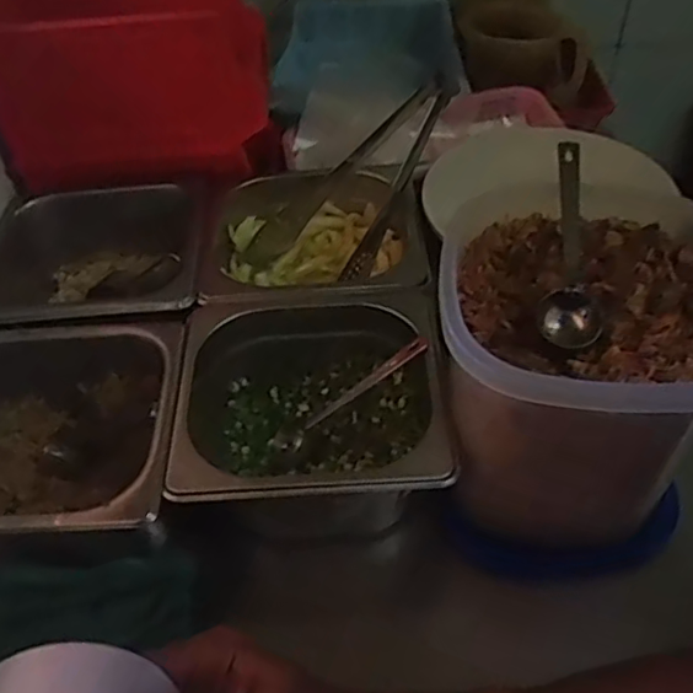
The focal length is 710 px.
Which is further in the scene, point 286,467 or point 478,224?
point 286,467

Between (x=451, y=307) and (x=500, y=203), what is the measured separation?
0.398 ft

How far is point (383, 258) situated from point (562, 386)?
296 millimetres

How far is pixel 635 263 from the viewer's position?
16.82 inches

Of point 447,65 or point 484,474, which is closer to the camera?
point 484,474

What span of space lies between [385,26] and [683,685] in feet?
2.548

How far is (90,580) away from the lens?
43.1 centimetres

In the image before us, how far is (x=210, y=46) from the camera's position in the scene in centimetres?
53.1

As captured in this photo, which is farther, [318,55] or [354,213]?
[318,55]

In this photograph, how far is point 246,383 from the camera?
0.533 meters

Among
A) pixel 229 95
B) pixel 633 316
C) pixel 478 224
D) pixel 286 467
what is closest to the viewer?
pixel 633 316

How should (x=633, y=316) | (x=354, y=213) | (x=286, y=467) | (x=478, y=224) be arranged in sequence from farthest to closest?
(x=354, y=213), (x=286, y=467), (x=478, y=224), (x=633, y=316)

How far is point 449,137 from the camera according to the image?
73.4cm

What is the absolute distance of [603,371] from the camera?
0.370m

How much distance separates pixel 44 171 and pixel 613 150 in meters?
0.485

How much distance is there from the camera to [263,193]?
2.021 feet

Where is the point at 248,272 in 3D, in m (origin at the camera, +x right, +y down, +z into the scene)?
(-0.082, -0.062, 0.593)

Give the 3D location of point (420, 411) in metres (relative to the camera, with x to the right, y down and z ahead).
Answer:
(0.051, 0.044, 0.487)

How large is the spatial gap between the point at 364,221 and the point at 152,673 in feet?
1.386

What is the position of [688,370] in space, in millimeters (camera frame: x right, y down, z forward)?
(172, 12, 354)

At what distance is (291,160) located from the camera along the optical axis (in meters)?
0.698

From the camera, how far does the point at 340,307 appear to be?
503mm

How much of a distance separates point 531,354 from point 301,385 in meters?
0.202
